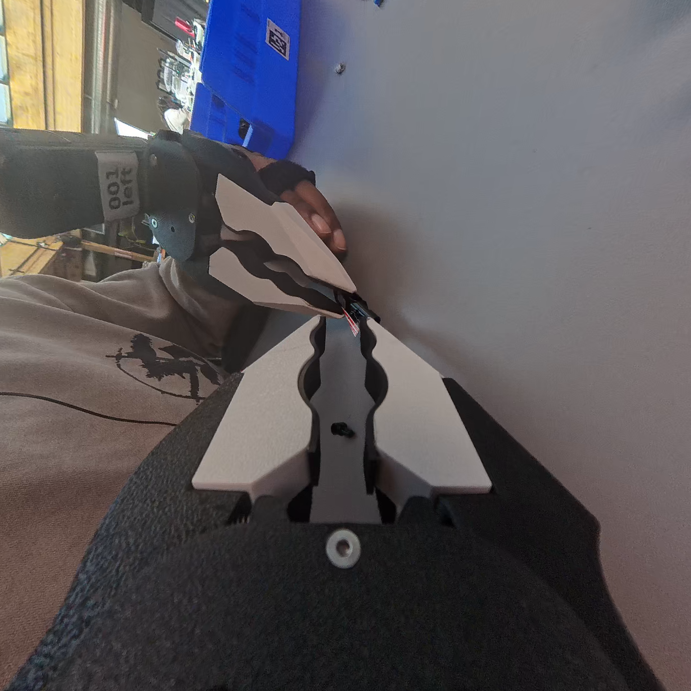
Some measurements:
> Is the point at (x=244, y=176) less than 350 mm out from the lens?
yes
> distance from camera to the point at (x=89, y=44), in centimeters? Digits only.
446.2
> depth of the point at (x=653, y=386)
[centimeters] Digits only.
7.6
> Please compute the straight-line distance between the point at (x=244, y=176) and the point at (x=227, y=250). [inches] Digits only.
1.8
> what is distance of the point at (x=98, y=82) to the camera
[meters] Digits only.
4.638
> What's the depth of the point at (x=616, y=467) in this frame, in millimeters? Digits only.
80
